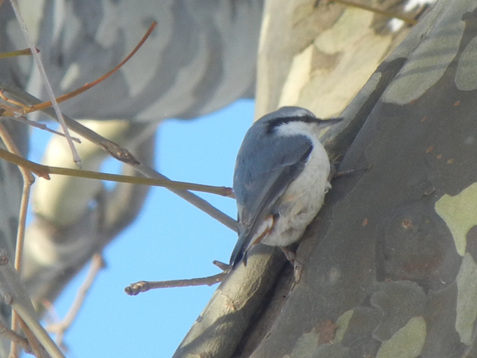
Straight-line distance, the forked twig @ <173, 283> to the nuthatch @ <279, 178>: 140 mm.
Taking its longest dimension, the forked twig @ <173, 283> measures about 65 mm.
